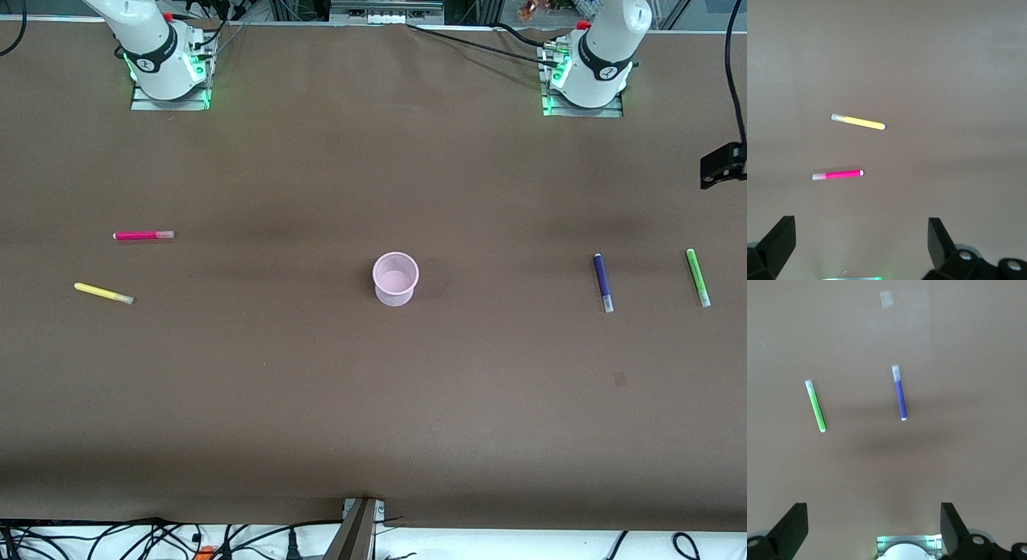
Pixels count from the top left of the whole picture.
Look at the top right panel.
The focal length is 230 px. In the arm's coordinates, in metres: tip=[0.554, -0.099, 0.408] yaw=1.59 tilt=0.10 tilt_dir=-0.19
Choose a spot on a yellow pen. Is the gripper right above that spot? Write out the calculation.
Yellow pen: pixel (857, 122)
Spot straight below the gripper: (876, 129)
Error right in the picture ≈ -0.045 m
Error up in the picture ≈ 0.021 m
Picture right, in the arm's axes = (cos(yaw), sin(yaw)) = (cos(1.59), sin(1.59)) = (-0.019, 1.000)
Picture up, in the arm's axes = (-sin(yaw), cos(yaw)) = (-1.000, -0.019)
Move = error right × picture right + error up × picture up = -0.045 × (-0.019, 1.000) + 0.021 × (-1.000, -0.019) = (-0.020, -0.045) m
Goal = tip + move = (0.554, -0.099) + (-0.020, -0.045) = (0.534, -0.144) m
Distance to move = √((-0.020)² + (-0.045)²) = 0.049 m
Lined up (within 0.02 m)? 0.049 ≥ 0.02, so no
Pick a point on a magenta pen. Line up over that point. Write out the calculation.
Magenta pen: pixel (838, 175)
Spot straight below the gripper: (876, 129)
Error right in the picture ≈ -0.102 m
Error up in the picture ≈ -0.120 m
Picture right, in the arm's axes = (cos(yaw), sin(yaw)) = (cos(1.59), sin(1.59)) = (-0.019, 1.000)
Picture up, in the arm's axes = (-sin(yaw), cos(yaw)) = (-1.000, -0.019)
Move = error right × picture right + error up × picture up = -0.102 × (-0.019, 1.000) + (-0.120) × (-1.000, -0.019) = (0.122, -0.100) m
Goal = tip + move = (0.554, -0.099) + (0.122, -0.100) = (0.676, -0.199) m
Distance to move = √(0.122² + (-0.100)²) = 0.158 m
Already lined up (within 0.02 m)? 0.158 ≥ 0.02, so no
